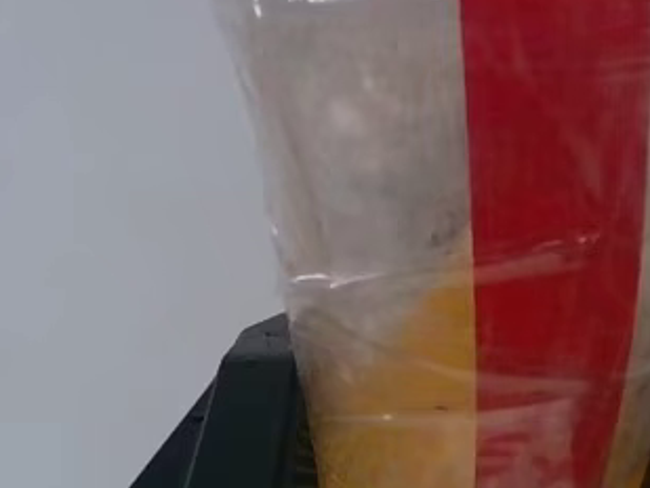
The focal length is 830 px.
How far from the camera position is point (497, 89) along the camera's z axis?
58mm

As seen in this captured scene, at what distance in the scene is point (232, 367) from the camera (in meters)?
0.07

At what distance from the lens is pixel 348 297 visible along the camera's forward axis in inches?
2.58

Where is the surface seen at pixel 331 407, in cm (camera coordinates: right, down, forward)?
(0.1, 1.4, 7.0)

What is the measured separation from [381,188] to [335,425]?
2.2cm

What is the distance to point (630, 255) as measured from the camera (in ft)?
0.20

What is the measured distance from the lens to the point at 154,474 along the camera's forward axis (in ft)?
0.22

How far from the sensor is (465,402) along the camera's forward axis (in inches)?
2.62

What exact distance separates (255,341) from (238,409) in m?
0.01

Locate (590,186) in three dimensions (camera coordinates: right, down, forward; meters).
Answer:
(0.019, -0.004, 0.059)

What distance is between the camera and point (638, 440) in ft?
0.23

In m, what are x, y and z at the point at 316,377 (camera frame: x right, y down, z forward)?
(0.000, 0.011, 0.070)

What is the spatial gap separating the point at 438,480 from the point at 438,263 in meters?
0.02

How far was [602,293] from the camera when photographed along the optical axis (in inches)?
2.43

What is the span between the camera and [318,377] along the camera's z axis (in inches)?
2.75
